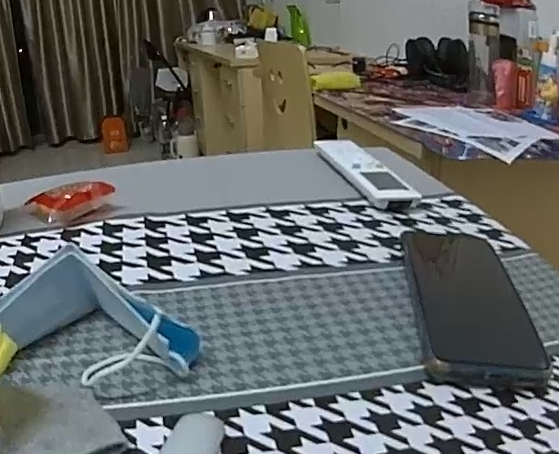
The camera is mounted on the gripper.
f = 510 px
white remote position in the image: (367, 169)
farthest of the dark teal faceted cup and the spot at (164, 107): Dark teal faceted cup not found.
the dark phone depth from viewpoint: 280 millimetres.
